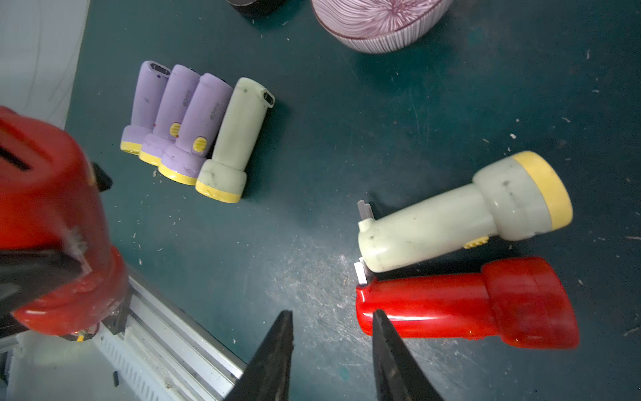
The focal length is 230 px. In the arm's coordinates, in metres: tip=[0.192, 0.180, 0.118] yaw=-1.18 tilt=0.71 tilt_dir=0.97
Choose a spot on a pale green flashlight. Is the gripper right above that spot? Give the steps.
Pale green flashlight: pixel (461, 215)
Going straight down, the gripper lands at: (378, 279)
Error right in the image: about 0.057 m
Error up in the image: about 0.046 m
Image right, in the arm's axes = (cos(yaw), sin(yaw)) = (cos(-1.18), sin(-1.18)) = (0.381, -0.925)
Image up, in the arm's axes = (-sin(yaw), cos(yaw)) = (0.925, 0.381)
Move = error right * image right + error up * image up = 0.057 * (0.381, -0.925) + 0.046 * (0.925, 0.381) = (0.064, -0.035) m
New position = tip + move = (0.192, 0.180) + (0.064, -0.035) = (0.256, 0.145) m
Length of the move = sqrt(0.064^2 + (-0.035)^2) = 0.073 m
Lined up (within 0.02 m)? 0.073 >= 0.02, so no
